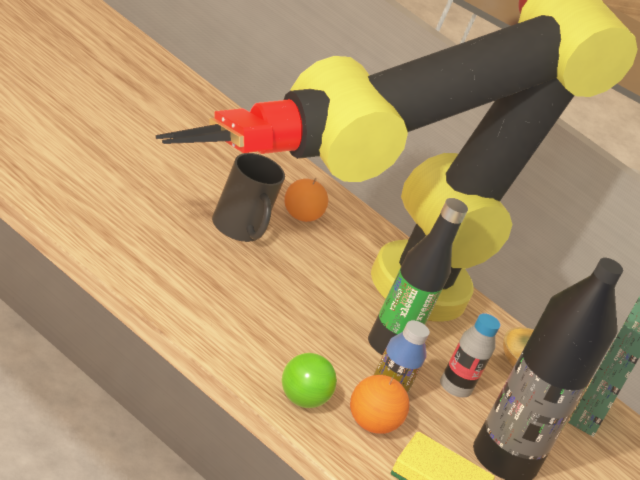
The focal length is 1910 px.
the mug @ <248, 197> depth from viewpoint (feet) = 8.2
the ball @ <309, 380> z-depth (feet) = 7.5
the spot at pixel <573, 34> depth estimate (feet) = 7.7
the spot at pixel <493, 382> range from camera (feet) = 8.2
the spot at pixel <270, 471> depth from viewpoint (feet) = 11.2
the bottle @ <470, 357> distance to camera (feet) = 7.9
distance from camera to the spot at pixel <364, 426> (feet) = 7.5
point-to-point distance the spot at pixel <364, 426>–the ball @ <309, 380> (feet) = 0.3
